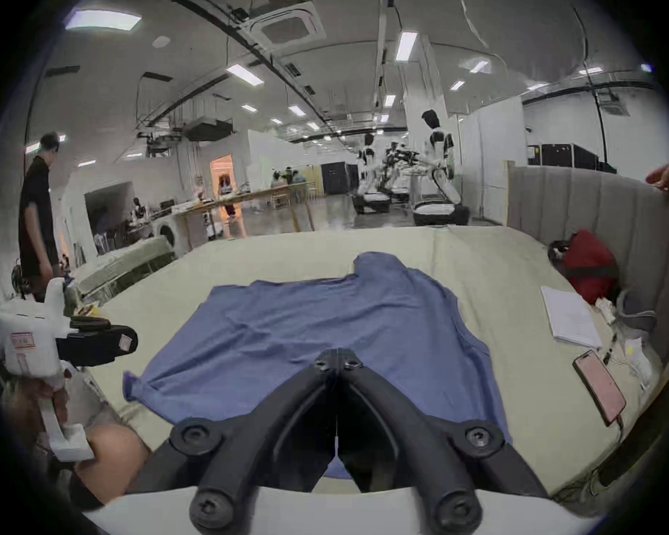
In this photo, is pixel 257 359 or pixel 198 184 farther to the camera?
pixel 198 184

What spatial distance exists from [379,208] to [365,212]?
0.28m

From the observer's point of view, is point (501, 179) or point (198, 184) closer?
point (501, 179)

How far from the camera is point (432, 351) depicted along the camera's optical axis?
0.986 feet

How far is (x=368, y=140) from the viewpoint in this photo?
3343 mm

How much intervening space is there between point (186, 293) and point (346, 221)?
3.19m

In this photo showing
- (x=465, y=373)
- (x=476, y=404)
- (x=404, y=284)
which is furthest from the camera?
(x=404, y=284)

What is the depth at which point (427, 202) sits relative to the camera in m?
2.39

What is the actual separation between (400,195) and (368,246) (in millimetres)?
4196

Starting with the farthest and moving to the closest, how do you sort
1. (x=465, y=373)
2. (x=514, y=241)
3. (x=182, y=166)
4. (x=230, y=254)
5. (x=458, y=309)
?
(x=182, y=166), (x=230, y=254), (x=514, y=241), (x=458, y=309), (x=465, y=373)

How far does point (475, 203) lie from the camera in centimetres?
284.2

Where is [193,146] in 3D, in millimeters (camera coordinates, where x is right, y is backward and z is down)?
(-5380, -5728, -4564)

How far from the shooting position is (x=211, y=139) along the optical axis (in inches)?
220.01

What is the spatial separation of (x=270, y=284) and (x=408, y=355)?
1.409 ft

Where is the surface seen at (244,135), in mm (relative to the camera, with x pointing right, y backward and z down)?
(-3133, -5736, -4531)

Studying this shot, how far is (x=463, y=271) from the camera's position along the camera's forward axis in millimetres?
525

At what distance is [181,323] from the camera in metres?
0.46

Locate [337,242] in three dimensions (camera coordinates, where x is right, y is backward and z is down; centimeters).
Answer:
(1.2, -92.8, -11.3)

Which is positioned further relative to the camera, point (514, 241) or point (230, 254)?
point (230, 254)

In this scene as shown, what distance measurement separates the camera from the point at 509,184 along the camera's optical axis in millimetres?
784

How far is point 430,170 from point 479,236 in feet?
5.98

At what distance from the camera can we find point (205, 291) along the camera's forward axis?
62.2cm

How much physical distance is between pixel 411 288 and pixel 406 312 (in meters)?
0.10
